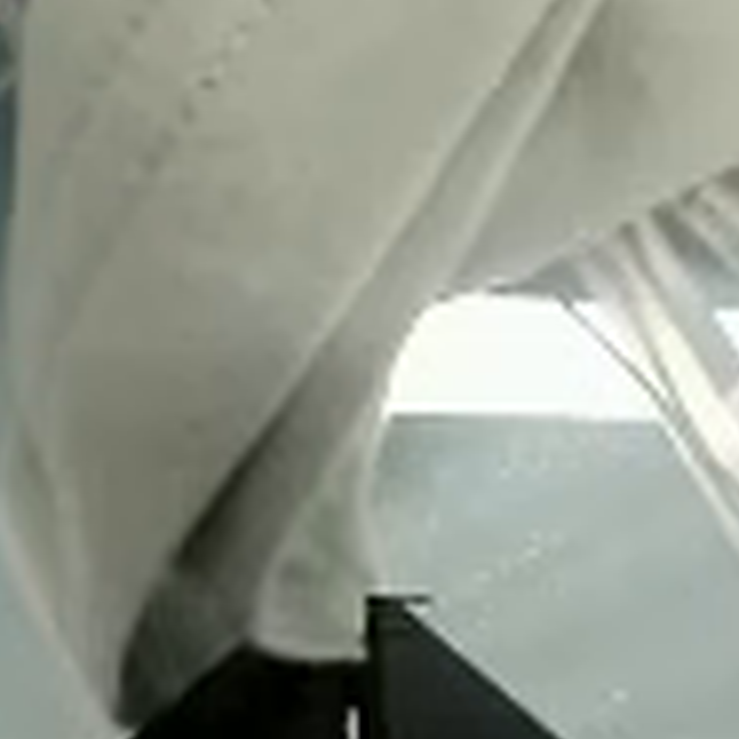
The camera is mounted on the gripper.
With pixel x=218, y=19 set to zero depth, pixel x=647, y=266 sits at 7 centimeters.
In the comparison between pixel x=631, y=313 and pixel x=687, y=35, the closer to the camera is pixel x=687, y=35.
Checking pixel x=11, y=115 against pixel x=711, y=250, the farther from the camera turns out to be pixel x=711, y=250.
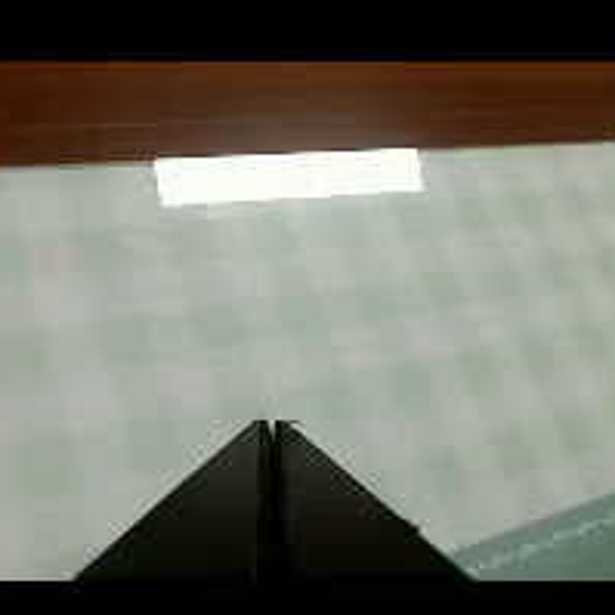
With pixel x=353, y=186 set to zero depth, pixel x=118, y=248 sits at -13 centimeters.
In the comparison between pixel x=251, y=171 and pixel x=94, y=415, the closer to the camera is pixel x=94, y=415.
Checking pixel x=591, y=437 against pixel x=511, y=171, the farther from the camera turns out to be pixel x=511, y=171.
